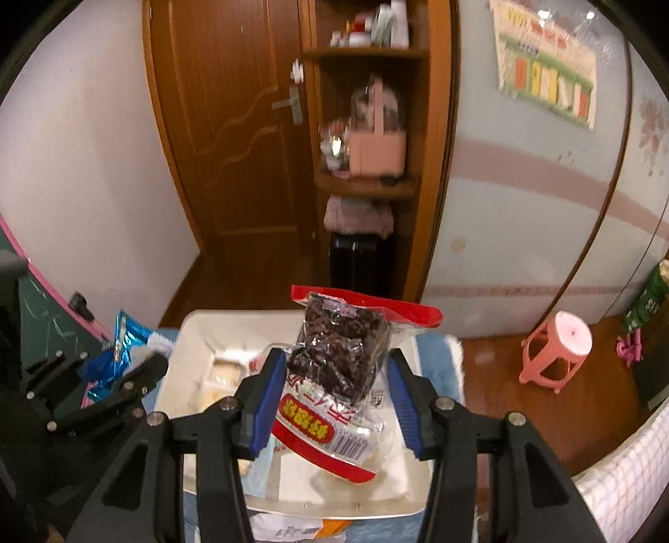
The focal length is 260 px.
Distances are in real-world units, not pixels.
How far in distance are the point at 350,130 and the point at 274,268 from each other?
1003 millimetres

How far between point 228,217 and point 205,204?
182mm

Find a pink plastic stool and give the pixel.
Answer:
(558,351)

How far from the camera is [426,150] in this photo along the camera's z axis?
1.712 feet

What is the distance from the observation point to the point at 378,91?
21.76 inches

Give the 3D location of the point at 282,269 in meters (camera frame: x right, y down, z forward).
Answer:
(-0.314, -0.110, 1.515)

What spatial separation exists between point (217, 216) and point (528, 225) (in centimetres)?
160.4

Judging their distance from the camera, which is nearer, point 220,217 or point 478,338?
point 478,338

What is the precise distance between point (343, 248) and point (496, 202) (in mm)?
622

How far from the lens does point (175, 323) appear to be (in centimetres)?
126.1

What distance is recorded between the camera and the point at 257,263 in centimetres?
157.3

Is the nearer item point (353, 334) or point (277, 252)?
point (353, 334)

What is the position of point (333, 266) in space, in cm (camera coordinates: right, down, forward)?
(-0.7, -9.6, 113.4)

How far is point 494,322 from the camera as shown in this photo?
1026 mm

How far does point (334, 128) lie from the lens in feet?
3.096

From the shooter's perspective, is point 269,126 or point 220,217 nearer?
point 269,126

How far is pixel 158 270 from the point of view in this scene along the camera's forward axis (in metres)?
1.177

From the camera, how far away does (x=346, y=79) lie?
2.767ft
